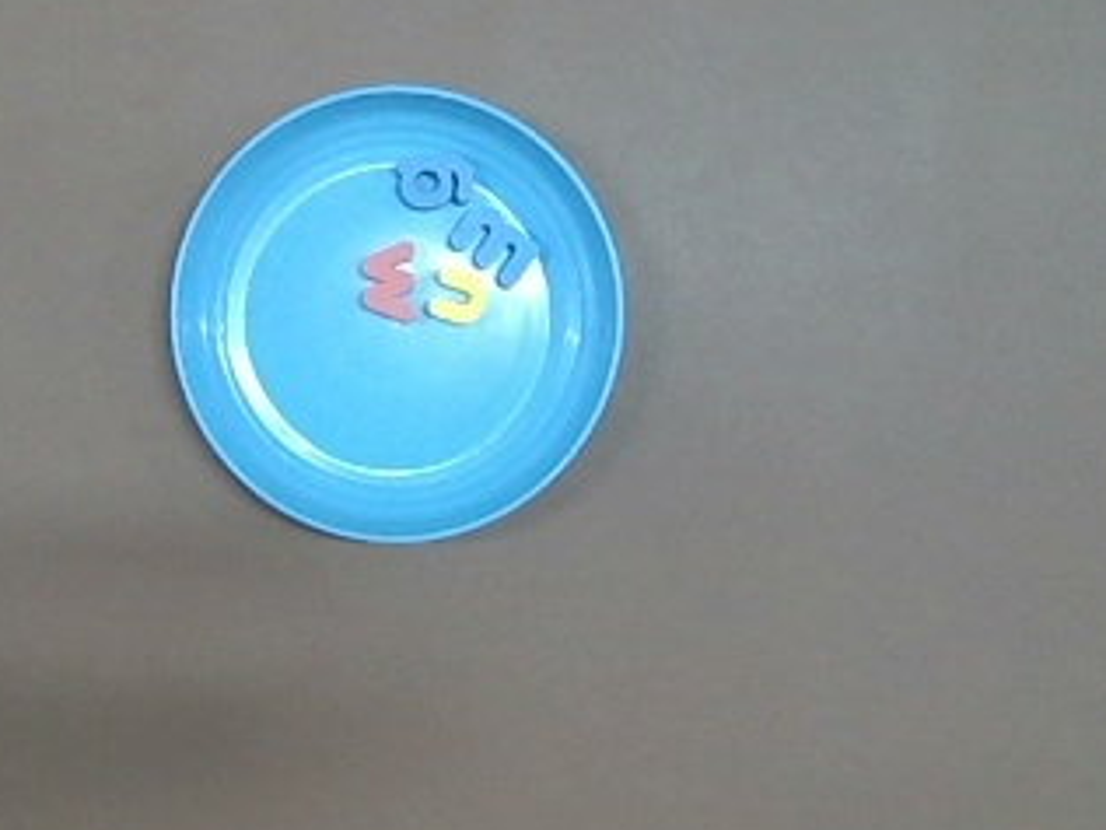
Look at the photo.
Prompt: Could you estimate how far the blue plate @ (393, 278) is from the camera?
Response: 60.6 cm

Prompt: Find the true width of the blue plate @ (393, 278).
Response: 19.6 cm

